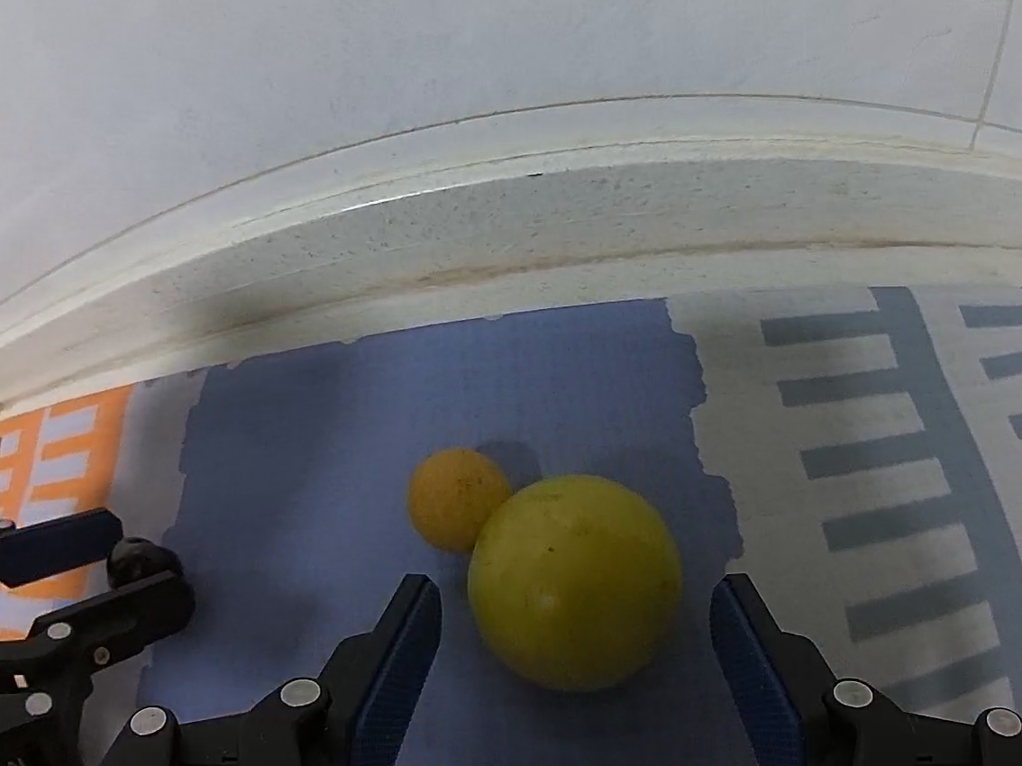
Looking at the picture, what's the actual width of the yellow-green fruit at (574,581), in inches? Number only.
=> 1.8
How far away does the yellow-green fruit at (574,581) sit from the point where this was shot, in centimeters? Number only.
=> 10.3
